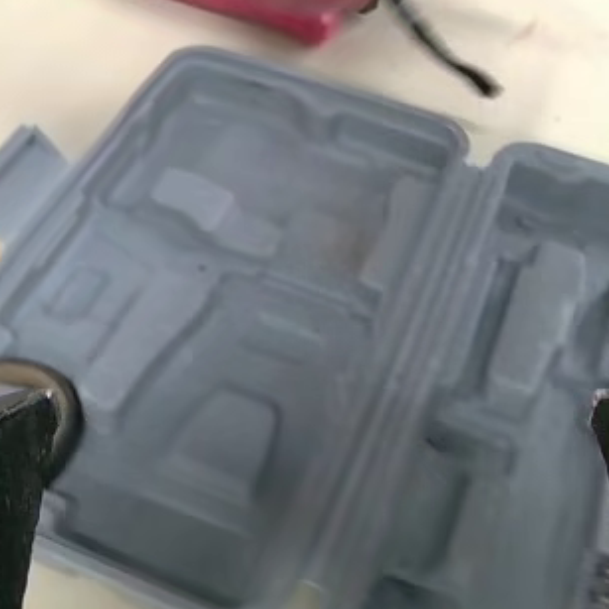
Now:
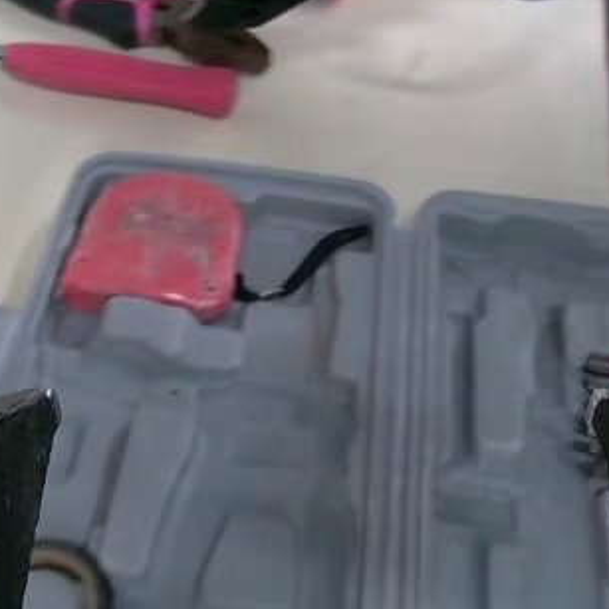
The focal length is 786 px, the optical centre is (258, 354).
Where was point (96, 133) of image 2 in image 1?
[194, 36]
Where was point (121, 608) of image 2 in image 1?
[88, 441]
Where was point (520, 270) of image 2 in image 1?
[585, 234]
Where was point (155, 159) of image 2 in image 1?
[244, 59]
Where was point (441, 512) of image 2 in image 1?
[433, 439]
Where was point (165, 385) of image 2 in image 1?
[193, 259]
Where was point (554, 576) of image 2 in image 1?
[534, 527]
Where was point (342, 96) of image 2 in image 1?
[451, 48]
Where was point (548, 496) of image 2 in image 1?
[551, 451]
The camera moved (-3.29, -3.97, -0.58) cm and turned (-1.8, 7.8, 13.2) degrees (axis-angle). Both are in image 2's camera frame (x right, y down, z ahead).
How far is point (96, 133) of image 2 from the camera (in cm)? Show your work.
Same point in image 1: (194, 36)
Lens distortion: small
Corrected for the turn = (194, 36) rotated by (1.8, -7.8, -13.2) degrees = (6, 35)
Shift in y = 35 - 133 = -98 px
Pixels from centre = 35 - 354 = -319 px
Depth = (focal length * move down - pixels from centre * move ahead) / shift = (786 * (-3.97) - (-319) * (-0.58)) / (-98) = (-3120.42 - 185.02) / (-98) = -3305.44 / (-98) = 33.7 cm
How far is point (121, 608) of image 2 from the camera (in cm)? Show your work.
Same point in image 1: (88, 441)
Lens distortion: small
Corrected for the turn = (88, 441) rotated by (1.8, -7.8, -13.2) degrees = (-3, 469)
Shift in y = 469 - 608 = -139 px
Pixels from centre = 469 - 354 = 115 px
Depth = (focal length * move down - pixels from centre * move ahead) / shift = (786 * (-3.97) - 115 * (-0.58)) / (-139) = (-3120.42 - (-66.7)) / (-139) = -3053.72 / (-139) = 22.0 cm
